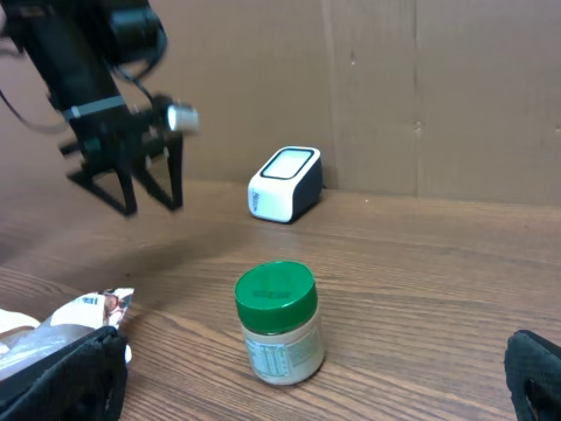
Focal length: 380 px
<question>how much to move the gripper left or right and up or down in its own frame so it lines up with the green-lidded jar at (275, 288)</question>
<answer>41 mm to the left and 113 mm down</answer>
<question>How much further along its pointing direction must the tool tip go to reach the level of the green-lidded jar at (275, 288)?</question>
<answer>approx. 178 mm</answer>
